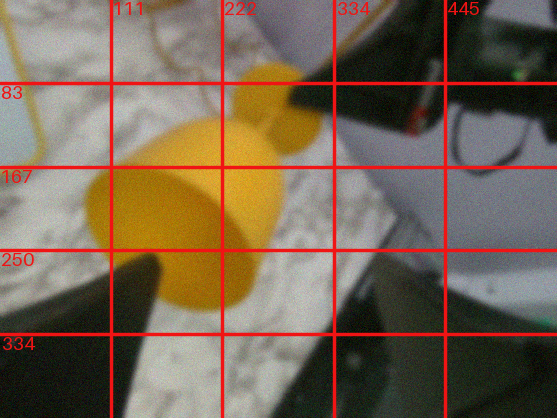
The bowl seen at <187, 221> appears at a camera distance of 149 mm.
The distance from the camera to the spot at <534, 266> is 736 mm.
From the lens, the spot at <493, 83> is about 227 mm away.
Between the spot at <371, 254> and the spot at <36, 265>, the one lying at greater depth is the spot at <371, 254>.
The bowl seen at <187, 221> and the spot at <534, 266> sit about 826 mm from each other.
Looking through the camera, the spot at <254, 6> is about 766 mm away.
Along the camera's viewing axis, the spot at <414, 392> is 102 mm out.
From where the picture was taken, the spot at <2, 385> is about 65 mm away.
